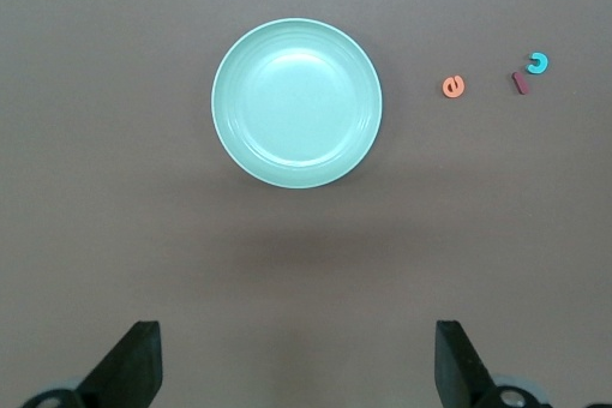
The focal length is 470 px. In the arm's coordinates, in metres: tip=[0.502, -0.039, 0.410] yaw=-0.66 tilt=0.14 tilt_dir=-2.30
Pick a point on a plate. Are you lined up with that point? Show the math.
Plate: pixel (297, 89)
Going straight down, the gripper lands at: (323, 130)
Gap right in the image: about -0.031 m
Gap up in the image: about 0.049 m
Image right, in the arm's axes = (cos(yaw), sin(yaw)) = (cos(-0.66), sin(-0.66)) = (0.790, -0.613)
Image up, in the arm's axes = (-sin(yaw), cos(yaw)) = (0.613, 0.790)
Move = gap right * image right + gap up * image up = -0.031 * (0.790, -0.613) + 0.049 * (0.613, 0.790) = (0.006, 0.058) m
New position = tip + move = (0.502, -0.039) + (0.006, 0.058) = (0.508, 0.019) m
Distance to move = sqrt(0.006^2 + 0.058^2) = 0.058 m
Lined up (within 0.02 m)? 0.058 >= 0.02, so no
